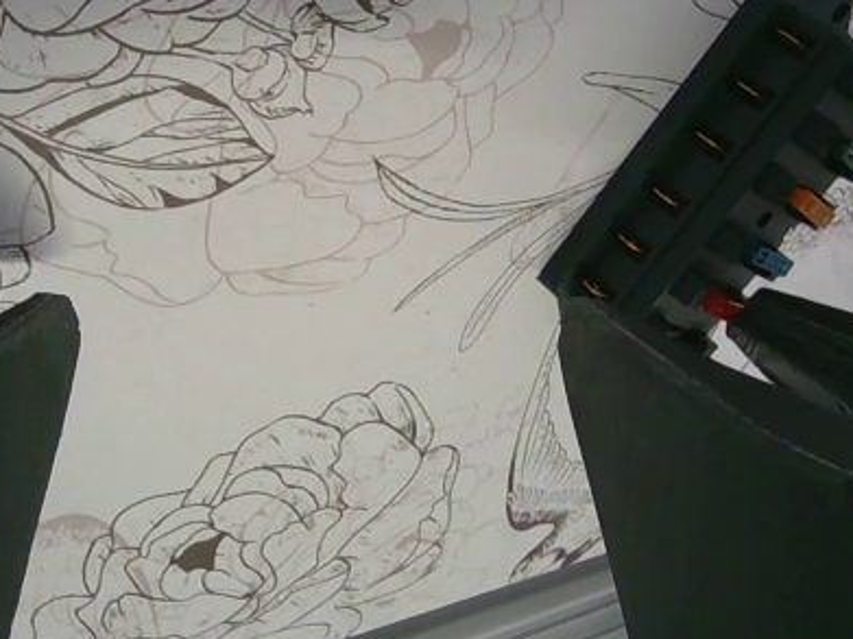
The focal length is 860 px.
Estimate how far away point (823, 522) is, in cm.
7.1
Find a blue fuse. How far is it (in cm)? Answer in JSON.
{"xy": [764, 260], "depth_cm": 21.5}
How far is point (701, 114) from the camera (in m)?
0.214
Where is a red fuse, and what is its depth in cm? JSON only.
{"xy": [721, 304], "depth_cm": 21.6}
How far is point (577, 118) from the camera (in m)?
0.207
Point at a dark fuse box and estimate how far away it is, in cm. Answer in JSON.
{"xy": [773, 118], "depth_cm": 20.6}
